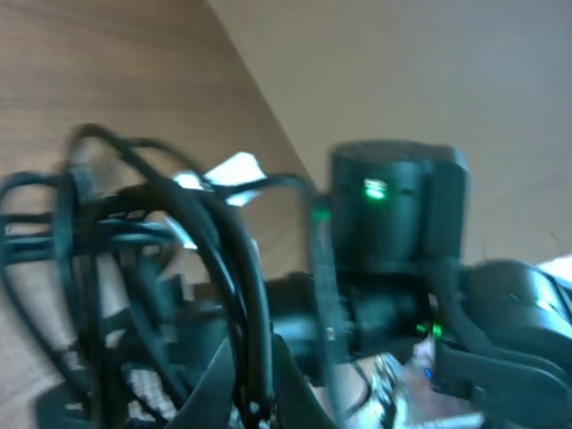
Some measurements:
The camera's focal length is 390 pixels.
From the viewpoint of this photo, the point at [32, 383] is 0.269 m away.
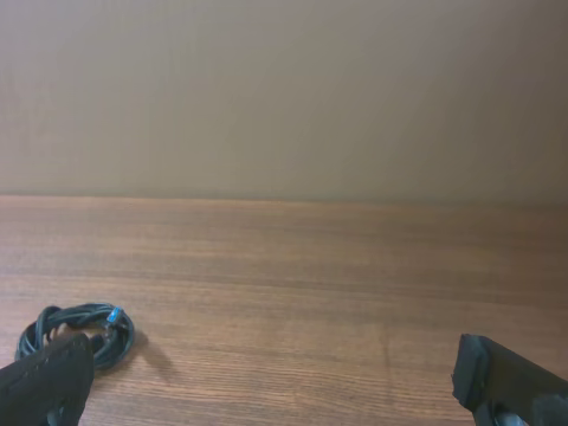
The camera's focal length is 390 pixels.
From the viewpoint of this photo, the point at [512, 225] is 0.549 m away.
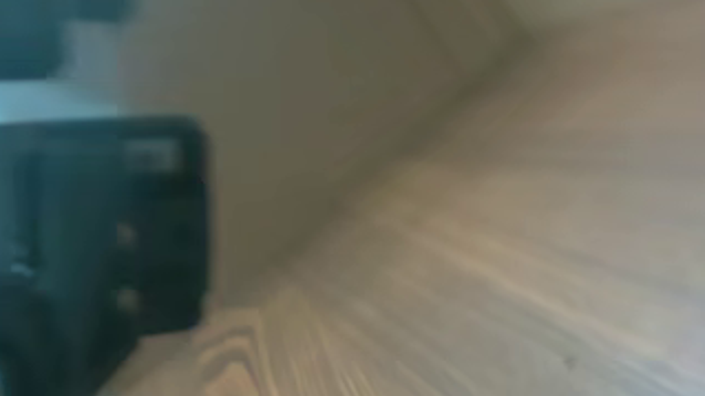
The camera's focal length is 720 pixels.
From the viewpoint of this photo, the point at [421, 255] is 0.686 m away.
